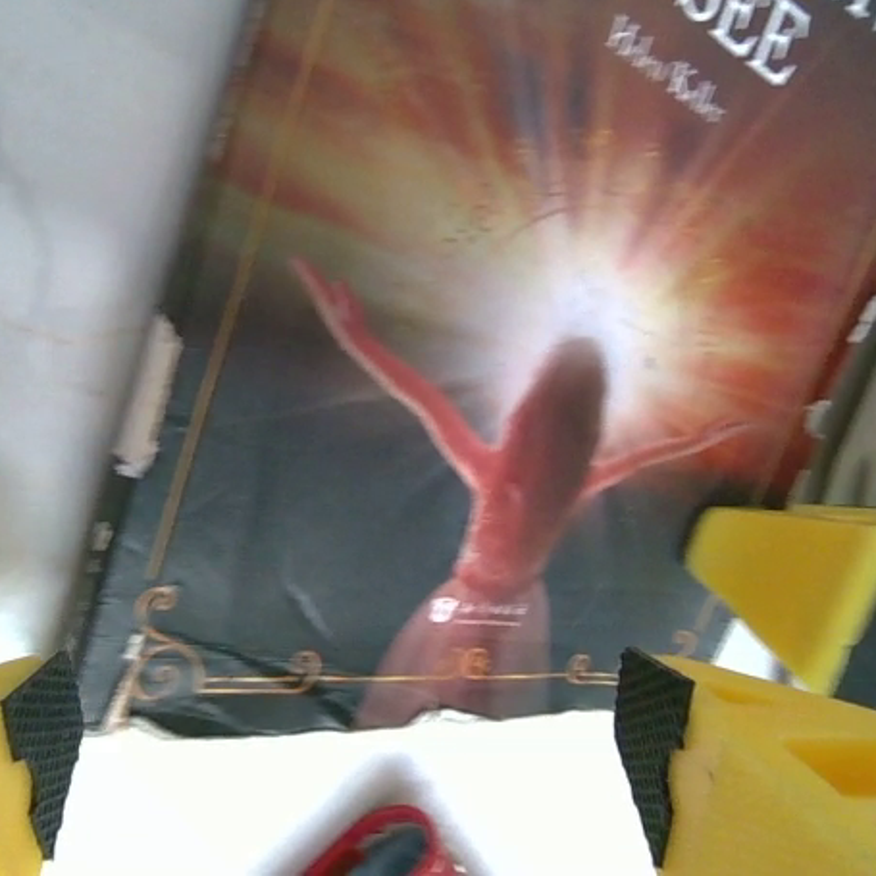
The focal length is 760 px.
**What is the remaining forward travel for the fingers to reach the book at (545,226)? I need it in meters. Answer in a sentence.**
To be level with the book at (545,226), the gripper must still advance 0.057 meters.

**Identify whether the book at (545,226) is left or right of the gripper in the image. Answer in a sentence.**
In this image, the book at (545,226) sits on the gripper's right.

